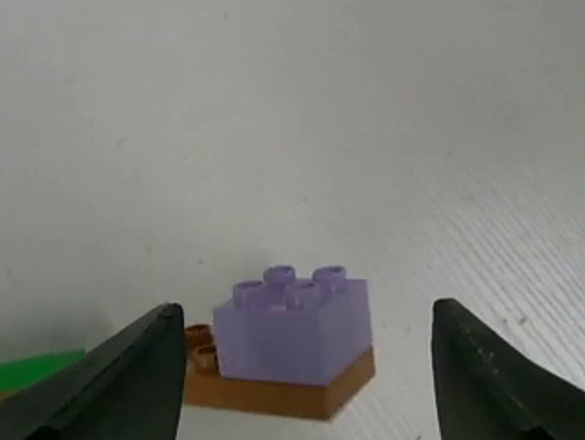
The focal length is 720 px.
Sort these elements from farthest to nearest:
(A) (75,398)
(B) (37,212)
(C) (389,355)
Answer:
(B) (37,212), (C) (389,355), (A) (75,398)

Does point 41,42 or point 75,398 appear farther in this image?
point 41,42

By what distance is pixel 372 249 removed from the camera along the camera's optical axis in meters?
0.275

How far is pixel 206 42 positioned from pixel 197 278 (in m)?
0.094

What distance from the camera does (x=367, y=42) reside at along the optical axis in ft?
0.941

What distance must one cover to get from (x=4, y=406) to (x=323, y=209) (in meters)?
0.192

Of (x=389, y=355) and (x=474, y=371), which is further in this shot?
(x=389, y=355)

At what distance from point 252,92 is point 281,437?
0.438 feet

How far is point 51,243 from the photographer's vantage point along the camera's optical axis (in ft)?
0.940

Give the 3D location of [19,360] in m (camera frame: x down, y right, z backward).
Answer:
(0.054, -0.105, -0.281)

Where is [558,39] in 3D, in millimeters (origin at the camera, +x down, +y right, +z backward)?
(-72, 106, -281)

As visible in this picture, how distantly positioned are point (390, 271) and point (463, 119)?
0.066m

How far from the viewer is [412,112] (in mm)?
281

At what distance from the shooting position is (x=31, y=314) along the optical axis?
283 mm

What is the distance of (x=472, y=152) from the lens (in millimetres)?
277

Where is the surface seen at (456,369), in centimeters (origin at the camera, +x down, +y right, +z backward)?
(2.5, 2.7, -11.8)

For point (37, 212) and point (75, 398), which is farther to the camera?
point (37, 212)

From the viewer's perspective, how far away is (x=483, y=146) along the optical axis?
277mm

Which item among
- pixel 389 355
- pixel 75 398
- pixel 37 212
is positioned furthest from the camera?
pixel 37 212

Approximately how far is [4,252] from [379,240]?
0.481 feet

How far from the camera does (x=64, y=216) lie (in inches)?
11.32

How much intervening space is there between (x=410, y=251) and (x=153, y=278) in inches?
3.91

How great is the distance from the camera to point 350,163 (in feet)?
0.921
